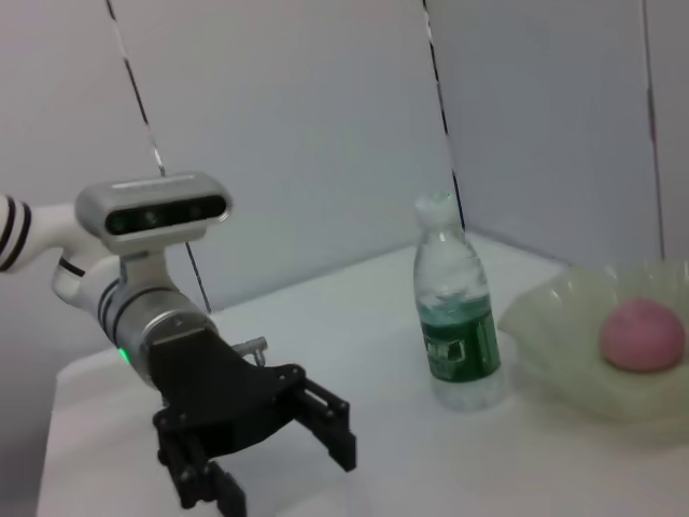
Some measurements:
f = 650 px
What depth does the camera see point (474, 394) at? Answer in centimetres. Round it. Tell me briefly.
Point (474, 394) is at a depth of 52 centimetres.
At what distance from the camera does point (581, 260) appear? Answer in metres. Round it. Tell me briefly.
The distance between the lens and point (581, 260) is 0.75 metres.
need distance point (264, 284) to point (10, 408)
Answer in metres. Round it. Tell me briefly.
distance from point (264, 284) to point (10, 408) is roughly 0.35 metres
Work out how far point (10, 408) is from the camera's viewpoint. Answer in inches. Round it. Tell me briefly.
Point (10, 408) has a depth from the camera of 32 inches.
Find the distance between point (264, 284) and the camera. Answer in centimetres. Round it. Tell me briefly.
In camera coordinates, point (264, 284) has a depth of 91 centimetres.
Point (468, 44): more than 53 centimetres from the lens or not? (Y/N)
Y
